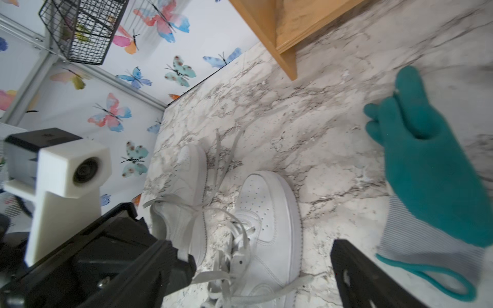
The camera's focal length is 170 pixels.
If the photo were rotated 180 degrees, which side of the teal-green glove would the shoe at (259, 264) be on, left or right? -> Right.
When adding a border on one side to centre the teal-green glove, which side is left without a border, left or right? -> Left.
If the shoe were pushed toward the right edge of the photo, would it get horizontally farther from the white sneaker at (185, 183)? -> Yes.
